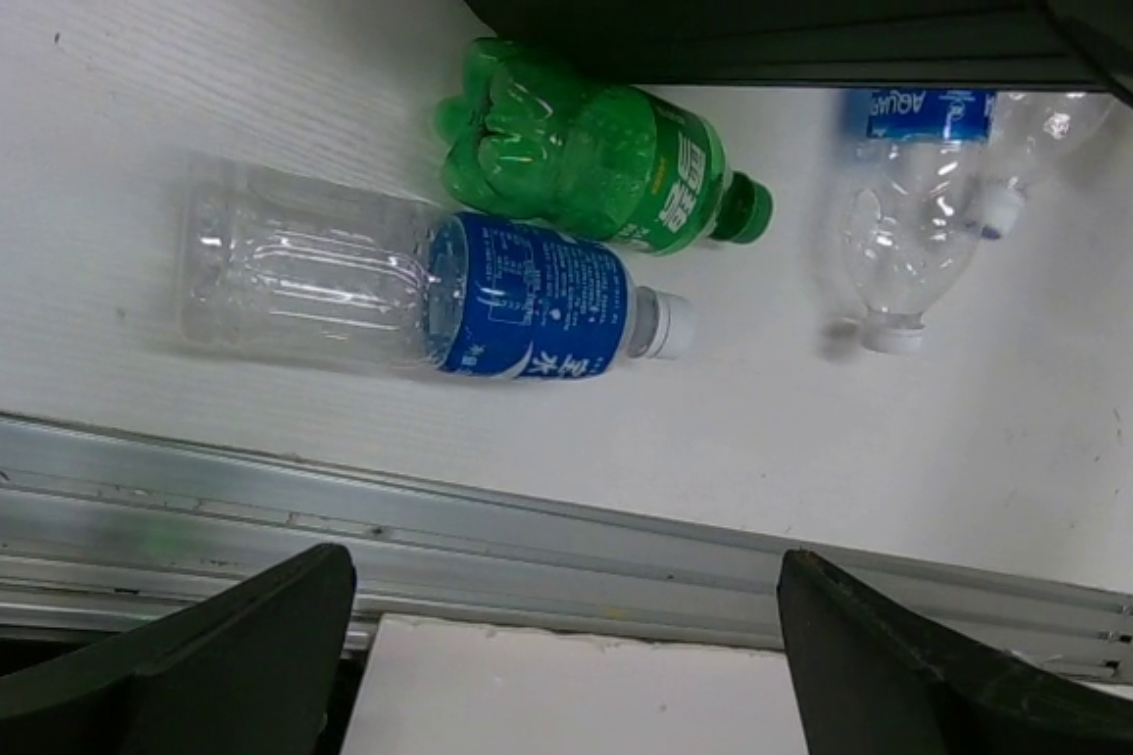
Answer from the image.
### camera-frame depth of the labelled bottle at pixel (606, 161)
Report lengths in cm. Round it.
29

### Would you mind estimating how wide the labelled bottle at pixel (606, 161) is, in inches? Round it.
2

